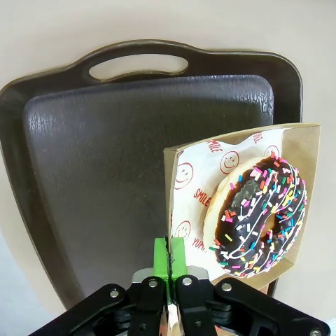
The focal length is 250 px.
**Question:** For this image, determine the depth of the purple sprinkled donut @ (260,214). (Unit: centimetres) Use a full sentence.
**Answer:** Relative to the camera, the purple sprinkled donut @ (260,214) sits at a depth of 15.9 centimetres.

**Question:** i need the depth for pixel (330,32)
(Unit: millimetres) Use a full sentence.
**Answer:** Along the camera's viewing axis, pixel (330,32) is 207 millimetres out.

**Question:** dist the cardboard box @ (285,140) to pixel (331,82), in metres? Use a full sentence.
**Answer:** The cardboard box @ (285,140) and pixel (331,82) are 0.121 metres apart.

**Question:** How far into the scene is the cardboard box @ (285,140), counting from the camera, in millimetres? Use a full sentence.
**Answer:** Along the camera's viewing axis, the cardboard box @ (285,140) is 183 millimetres out.

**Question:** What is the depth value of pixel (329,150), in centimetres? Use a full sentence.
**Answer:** The depth of pixel (329,150) is 25.5 centimetres.

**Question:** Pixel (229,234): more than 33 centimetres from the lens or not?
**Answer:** no

